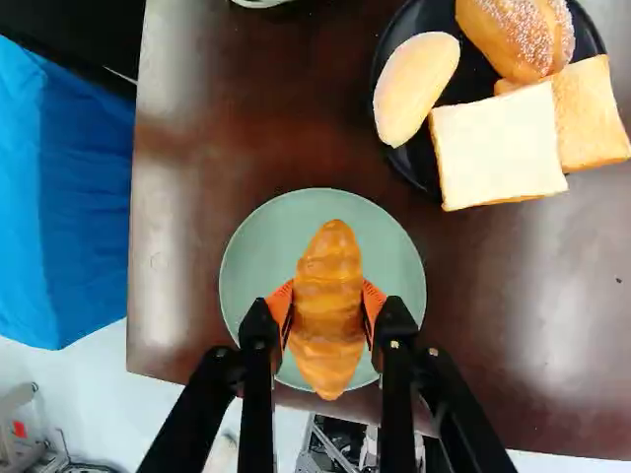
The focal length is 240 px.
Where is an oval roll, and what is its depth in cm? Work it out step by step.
Position in the image: (416, 87)
Opposite edges: (384, 68), (436, 100)
Size in the image = √((436 - 384)² + (100 - 68)²) = 61 px
True size ≈ 6.0 cm
Depth = focal length × true size / size in the image = 240 × 6.0 / 61 = 23.6 cm
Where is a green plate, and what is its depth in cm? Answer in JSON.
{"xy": [258, 246], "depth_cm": 30.7}
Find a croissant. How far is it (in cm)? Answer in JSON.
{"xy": [330, 262], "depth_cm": 16.3}
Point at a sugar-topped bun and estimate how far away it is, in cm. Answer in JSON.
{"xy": [508, 38], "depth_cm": 20.8}
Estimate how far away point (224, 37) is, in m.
0.29
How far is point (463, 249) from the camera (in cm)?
28.6
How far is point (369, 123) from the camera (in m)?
0.28
